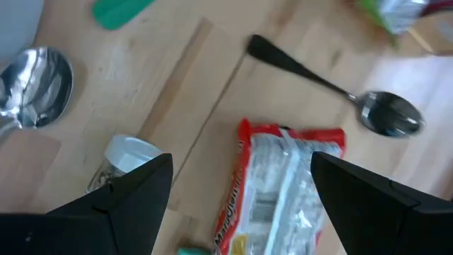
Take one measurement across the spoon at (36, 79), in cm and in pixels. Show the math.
Actual span ≈ 5.4 cm
Opposite edges: (36, 47), (36, 127)
Span in pixels = 127 - 47 = 80 px
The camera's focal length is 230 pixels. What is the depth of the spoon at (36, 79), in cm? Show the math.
Distance = focal length · actual span / span in pixels = 230 · 5.4 / 80 = 15.5 cm
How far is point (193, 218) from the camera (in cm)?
20.9
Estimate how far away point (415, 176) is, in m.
0.289
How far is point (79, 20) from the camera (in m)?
0.158
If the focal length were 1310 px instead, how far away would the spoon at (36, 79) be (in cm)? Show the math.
Distance = focal length · actual span / span in pixels = 1310 · 5.4 / 80 = 88.4 cm
